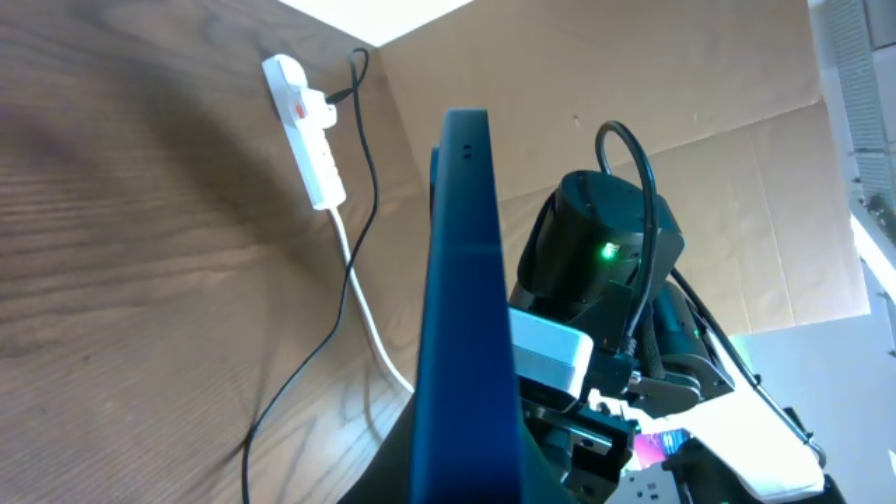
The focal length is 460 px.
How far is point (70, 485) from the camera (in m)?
0.280
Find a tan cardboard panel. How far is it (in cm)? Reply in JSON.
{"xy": [728, 140], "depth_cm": 83.0}
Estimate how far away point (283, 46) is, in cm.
64.6
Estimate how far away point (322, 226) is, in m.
0.620
